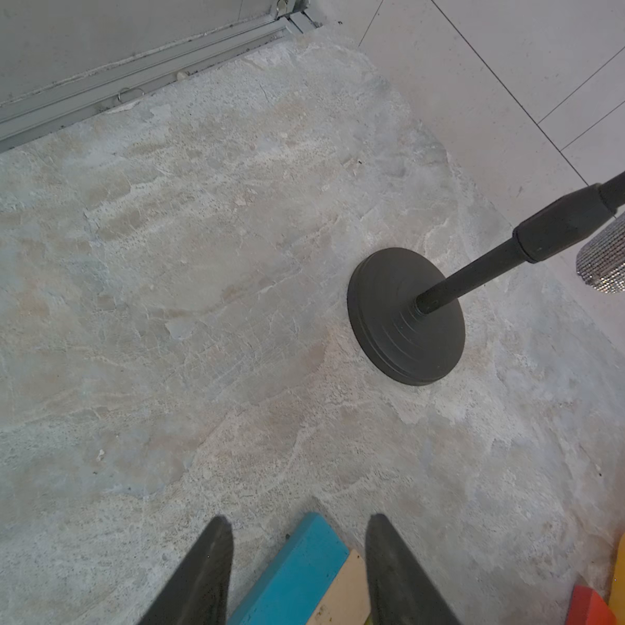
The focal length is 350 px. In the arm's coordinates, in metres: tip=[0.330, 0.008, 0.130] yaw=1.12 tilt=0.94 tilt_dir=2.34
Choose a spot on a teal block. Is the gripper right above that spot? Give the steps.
Teal block: pixel (297, 574)
Going straight down, the gripper lands at: (211, 504)
Offset right in the image ≈ 0.047 m
Offset up in the image ≈ -0.033 m
Image right, in the arm's axes = (cos(yaw), sin(yaw)) = (cos(1.12), sin(1.12)) = (0.436, 0.900)
Image up, in the arm's axes = (-sin(yaw), cos(yaw)) = (-0.900, 0.436)
Move = offset right × image right + offset up × image up = 0.047 × (0.436, 0.900) + (-0.033) × (-0.900, 0.436) = (0.050, 0.028) m
Target = tip + move = (0.330, 0.008) + (0.050, 0.028) = (0.380, 0.036) m
Distance to move = √(0.050² + 0.028²) = 0.057 m
Lined up (within 0.02 m)? 0.057 ≥ 0.02, so no
